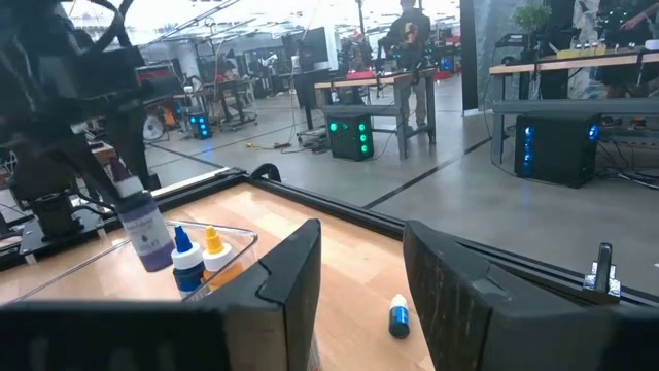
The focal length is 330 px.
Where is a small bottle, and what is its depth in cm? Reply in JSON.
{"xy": [140, 216], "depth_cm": 31.5}
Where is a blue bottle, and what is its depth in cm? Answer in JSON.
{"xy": [186, 254], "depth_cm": 31.2}
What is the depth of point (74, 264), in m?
0.541
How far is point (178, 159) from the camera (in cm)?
468.0
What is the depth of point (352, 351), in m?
0.294
